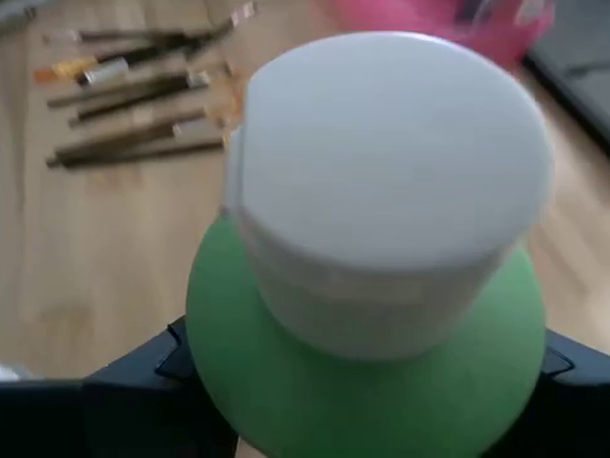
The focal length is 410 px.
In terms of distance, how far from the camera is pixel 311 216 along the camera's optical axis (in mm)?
47

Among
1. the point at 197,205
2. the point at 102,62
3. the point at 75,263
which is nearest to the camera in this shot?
the point at 75,263

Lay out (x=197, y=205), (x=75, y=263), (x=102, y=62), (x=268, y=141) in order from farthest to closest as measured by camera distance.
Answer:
(x=102, y=62)
(x=197, y=205)
(x=75, y=263)
(x=268, y=141)

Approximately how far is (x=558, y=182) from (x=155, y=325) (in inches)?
15.00

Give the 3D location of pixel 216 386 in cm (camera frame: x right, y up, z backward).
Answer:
(-1.4, -2.6, -6.8)

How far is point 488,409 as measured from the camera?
63 millimetres

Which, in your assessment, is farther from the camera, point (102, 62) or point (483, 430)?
point (102, 62)

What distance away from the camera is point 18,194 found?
319 mm

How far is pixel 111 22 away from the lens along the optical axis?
44.8 centimetres

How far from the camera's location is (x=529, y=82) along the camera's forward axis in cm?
47.9

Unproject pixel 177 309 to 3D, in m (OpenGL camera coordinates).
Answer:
(-0.088, -0.055, -0.285)

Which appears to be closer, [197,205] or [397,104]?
[397,104]

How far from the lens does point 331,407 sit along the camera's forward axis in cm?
6.3

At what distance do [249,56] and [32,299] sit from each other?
0.313 meters

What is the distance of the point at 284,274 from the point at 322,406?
0.083 ft

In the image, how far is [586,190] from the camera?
394 millimetres

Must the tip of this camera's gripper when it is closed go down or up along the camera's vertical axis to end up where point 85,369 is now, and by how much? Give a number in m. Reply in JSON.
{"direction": "down", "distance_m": 0.070}

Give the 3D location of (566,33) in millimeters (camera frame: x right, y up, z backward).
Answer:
(385, 287, -596)

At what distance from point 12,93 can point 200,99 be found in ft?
0.550

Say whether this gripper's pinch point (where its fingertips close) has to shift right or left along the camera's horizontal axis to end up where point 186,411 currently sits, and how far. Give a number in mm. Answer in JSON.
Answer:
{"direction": "left", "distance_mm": 29}

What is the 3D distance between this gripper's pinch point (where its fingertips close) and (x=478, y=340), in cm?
4.7

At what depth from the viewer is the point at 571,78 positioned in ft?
1.531

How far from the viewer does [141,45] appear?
0.431 metres

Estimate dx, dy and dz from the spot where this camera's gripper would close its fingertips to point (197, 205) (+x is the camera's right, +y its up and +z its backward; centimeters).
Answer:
(-9.8, 3.6, -22.4)

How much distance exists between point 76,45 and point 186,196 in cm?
22.9
